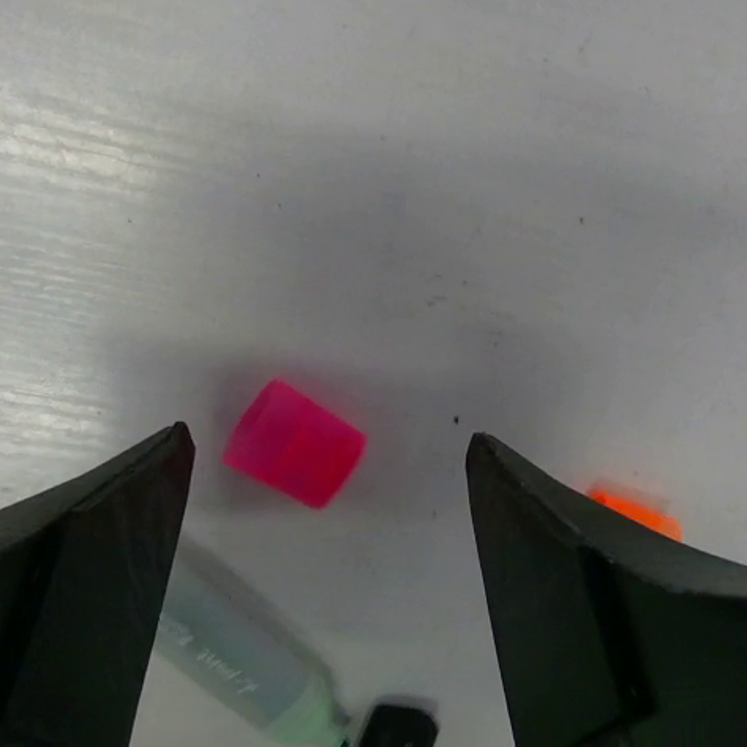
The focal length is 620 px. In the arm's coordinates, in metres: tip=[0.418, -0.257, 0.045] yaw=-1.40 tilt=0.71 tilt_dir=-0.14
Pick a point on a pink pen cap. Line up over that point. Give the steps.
Pink pen cap: pixel (289, 442)
Spot straight below the gripper: (318, 429)
Error right in the image ≈ -0.009 m
Error up in the image ≈ -0.003 m
Image right, in the arm's axes = (cos(yaw), sin(yaw)) = (cos(-1.40), sin(-1.40)) = (0.170, -0.985)
Image up, in the arm's axes = (-sin(yaw), cos(yaw)) = (0.985, 0.170)
Move = error right × image right + error up × image up = -0.009 × (0.170, -0.985) + (-0.003) × (0.985, 0.170) = (-0.004, 0.008) m
Target = tip + move = (0.418, -0.257) + (-0.004, 0.008) = (0.414, -0.249) m
Distance to move = √((-0.004)² + 0.008²) = 0.009 m
Already lined up (within 0.02 m)? 0.009 < 0.02, so yes
